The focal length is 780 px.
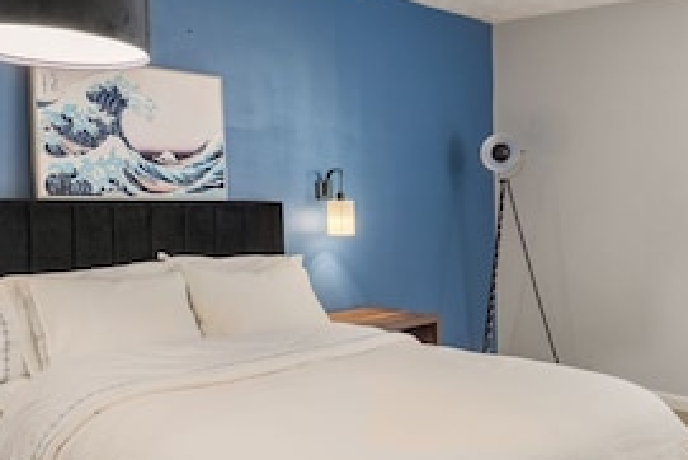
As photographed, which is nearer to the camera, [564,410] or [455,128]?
[564,410]

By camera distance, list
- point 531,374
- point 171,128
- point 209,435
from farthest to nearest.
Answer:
point 171,128
point 531,374
point 209,435

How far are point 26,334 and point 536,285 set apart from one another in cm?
340

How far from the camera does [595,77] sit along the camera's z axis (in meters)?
4.83

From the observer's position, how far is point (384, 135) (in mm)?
4729

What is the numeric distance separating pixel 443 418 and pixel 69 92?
6.85ft

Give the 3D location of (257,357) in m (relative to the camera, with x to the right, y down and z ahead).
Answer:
(-0.30, 0.45, 2.85)

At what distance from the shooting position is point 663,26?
176 inches

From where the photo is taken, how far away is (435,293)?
509cm

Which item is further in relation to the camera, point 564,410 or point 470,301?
point 470,301

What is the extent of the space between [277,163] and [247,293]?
3.25ft

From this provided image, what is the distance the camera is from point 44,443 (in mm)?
2382

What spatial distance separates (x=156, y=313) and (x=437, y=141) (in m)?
2.53

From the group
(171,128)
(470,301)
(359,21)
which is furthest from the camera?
(470,301)

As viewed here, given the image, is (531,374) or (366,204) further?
(366,204)

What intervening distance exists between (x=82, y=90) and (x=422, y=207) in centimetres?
234

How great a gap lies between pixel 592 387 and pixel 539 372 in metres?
0.22

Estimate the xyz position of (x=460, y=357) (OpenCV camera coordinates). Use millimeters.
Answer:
(457, 483, 3012)

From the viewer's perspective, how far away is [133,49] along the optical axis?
6.01 ft

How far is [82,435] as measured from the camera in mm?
2322

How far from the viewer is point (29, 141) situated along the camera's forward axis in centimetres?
325

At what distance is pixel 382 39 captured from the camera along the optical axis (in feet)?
15.3

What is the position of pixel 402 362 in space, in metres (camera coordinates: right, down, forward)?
(0.22, 0.48, 2.92)
